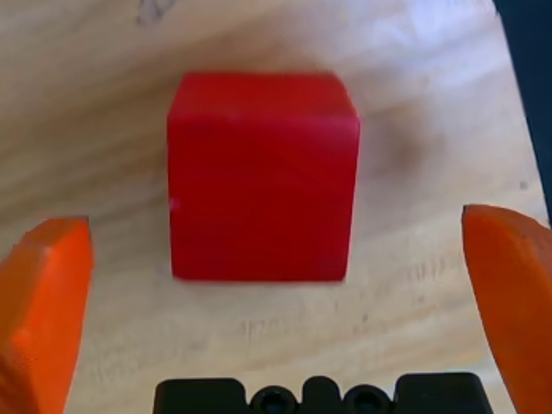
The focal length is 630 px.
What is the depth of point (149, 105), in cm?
16.8
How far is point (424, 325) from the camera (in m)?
0.20
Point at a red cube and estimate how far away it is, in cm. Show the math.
Position in the image: (260, 175)
Edges: (168, 176), (356, 176)
Size in the image = 356 - 168 = 188 px
True size ~ 3.9 cm
Distance from the camera = focal length * true size / size in the image = 630 * 3.9 / 188 = 13.1 cm
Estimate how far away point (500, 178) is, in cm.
17.5
